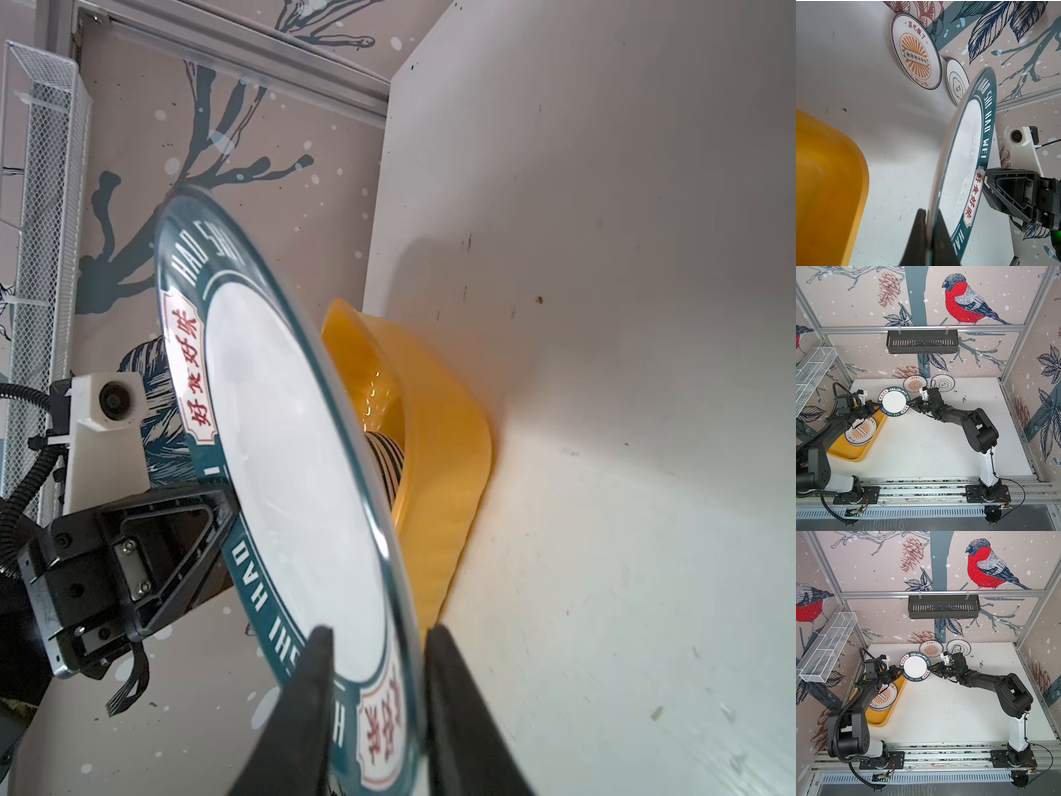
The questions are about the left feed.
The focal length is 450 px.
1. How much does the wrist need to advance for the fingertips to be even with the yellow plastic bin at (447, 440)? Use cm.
16.0 cm
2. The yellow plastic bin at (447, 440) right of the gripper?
Yes
